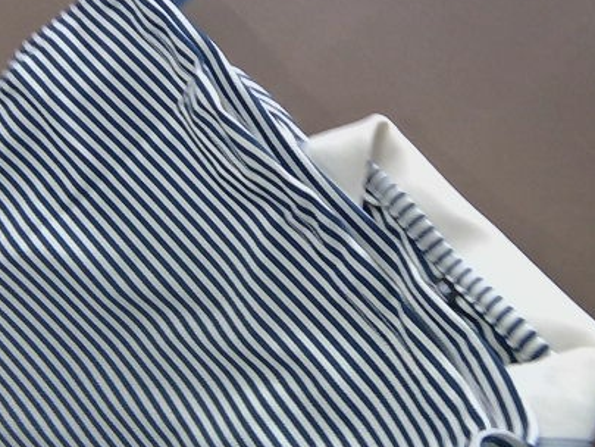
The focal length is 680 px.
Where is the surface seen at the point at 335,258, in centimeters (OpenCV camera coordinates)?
(1.7, 1.6, 30.5)

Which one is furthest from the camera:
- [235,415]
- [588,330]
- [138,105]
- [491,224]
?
[138,105]

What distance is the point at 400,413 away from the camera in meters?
0.29

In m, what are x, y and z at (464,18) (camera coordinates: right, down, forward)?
(0.081, -0.099, 0.323)

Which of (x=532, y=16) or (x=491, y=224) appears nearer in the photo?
(x=491, y=224)

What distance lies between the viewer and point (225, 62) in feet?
1.10

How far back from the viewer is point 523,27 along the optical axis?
12.38 inches

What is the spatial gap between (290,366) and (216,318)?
42 millimetres

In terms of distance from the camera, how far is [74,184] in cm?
35.2

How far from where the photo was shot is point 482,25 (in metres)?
0.32

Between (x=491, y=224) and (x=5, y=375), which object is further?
(x=5, y=375)

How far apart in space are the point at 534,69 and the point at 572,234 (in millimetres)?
78

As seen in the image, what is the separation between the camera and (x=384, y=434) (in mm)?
289

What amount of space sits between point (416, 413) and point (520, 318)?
0.06 meters

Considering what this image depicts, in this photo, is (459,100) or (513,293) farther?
(459,100)

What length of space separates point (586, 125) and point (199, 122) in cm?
18.1

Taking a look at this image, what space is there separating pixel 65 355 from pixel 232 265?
0.321ft

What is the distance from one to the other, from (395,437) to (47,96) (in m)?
0.24

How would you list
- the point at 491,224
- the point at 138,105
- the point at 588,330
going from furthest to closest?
1. the point at 138,105
2. the point at 491,224
3. the point at 588,330

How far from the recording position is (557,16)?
31.1 cm

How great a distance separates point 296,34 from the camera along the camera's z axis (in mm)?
346

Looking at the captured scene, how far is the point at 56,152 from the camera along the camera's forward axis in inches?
14.04

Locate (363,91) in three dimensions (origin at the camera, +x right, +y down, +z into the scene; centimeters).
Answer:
(3.2, -6.4, 33.1)
